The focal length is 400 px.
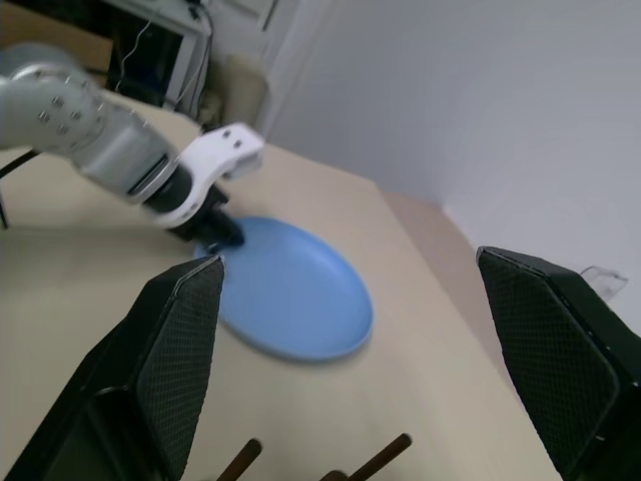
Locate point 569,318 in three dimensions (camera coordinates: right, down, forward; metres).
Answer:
(0.043, 0.013, 0.067)

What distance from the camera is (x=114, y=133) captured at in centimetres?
27.0

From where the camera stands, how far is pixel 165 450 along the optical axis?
64 mm

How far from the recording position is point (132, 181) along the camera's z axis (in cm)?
29.6

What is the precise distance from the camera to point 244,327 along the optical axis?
0.337 m

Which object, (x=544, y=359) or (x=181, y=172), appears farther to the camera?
(x=181, y=172)

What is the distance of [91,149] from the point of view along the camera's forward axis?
10.45 inches

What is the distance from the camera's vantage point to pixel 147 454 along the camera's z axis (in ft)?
0.203

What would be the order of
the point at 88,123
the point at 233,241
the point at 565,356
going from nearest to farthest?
the point at 565,356, the point at 88,123, the point at 233,241

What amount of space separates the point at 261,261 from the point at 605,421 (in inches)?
14.59

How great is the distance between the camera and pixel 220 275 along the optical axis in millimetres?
100

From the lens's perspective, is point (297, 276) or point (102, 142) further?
point (297, 276)

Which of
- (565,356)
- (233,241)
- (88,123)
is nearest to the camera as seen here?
(565,356)

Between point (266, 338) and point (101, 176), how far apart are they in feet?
0.592

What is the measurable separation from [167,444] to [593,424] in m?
0.069

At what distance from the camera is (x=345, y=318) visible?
41.3cm

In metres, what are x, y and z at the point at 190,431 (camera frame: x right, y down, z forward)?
(-0.024, 0.036, 0.075)

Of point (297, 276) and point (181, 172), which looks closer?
point (181, 172)

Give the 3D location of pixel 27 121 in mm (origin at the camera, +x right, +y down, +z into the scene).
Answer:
(-169, -70, 228)

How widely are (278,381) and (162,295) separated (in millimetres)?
267

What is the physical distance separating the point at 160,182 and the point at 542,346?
0.958 feet

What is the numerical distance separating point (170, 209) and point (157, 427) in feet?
0.939

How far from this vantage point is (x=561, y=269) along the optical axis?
77 millimetres
